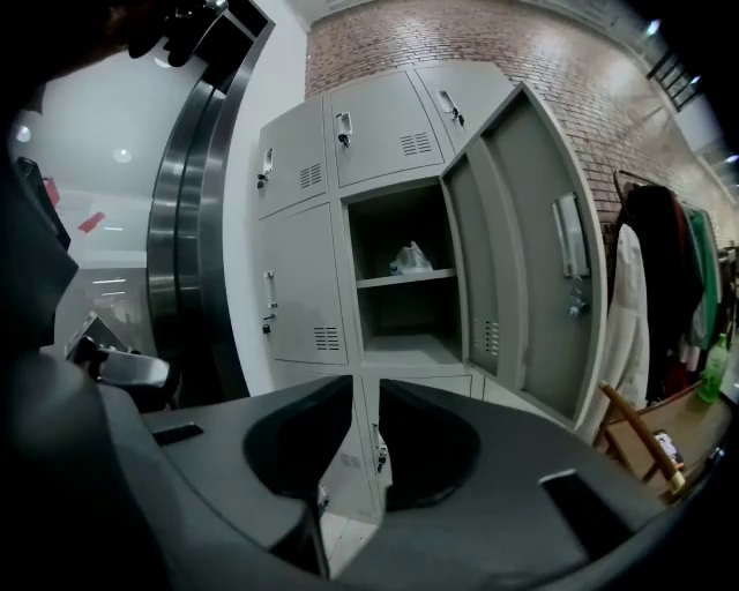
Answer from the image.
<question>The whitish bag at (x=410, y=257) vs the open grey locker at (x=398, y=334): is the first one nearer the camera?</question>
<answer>Yes</answer>
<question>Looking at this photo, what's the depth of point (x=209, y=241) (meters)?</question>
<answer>0.369 m</answer>
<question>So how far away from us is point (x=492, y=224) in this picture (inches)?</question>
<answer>9.0 in</answer>
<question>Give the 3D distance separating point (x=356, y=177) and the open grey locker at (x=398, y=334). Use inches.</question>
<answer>21.4 in</answer>
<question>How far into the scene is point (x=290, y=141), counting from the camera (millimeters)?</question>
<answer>440 mm</answer>
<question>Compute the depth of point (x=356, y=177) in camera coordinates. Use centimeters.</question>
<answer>38.8 cm</answer>
